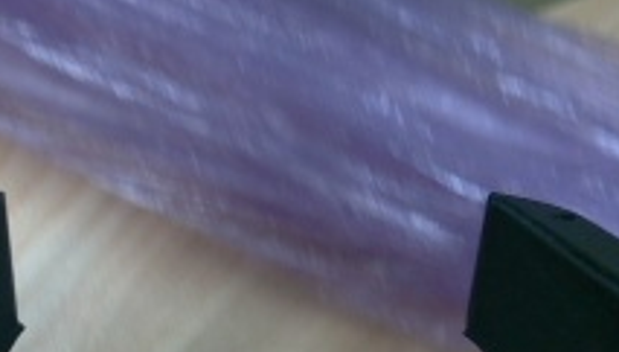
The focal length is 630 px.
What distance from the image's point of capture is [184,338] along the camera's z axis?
0.130 m

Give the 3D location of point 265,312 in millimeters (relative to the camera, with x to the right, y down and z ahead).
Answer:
(-10, 29, 135)

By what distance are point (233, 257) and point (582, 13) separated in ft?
0.399

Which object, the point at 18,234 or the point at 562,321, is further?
the point at 18,234

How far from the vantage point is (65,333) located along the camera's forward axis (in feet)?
0.419

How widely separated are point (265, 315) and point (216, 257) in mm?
18

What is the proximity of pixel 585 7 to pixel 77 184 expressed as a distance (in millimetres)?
148

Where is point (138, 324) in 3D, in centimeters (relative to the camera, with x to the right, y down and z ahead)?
(-3.7, 3.2, 13.1)

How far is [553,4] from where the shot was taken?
0.639 feet

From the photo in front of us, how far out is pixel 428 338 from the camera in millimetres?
136

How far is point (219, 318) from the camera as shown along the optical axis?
0.133 meters

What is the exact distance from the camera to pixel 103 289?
0.134m

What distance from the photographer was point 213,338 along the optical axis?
13.1 centimetres

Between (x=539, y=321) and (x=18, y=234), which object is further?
(x=18, y=234)

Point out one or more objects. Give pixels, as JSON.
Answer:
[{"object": "bag", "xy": [277, 94]}]

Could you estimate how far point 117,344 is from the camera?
0.127 meters

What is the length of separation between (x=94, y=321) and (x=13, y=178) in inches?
1.77
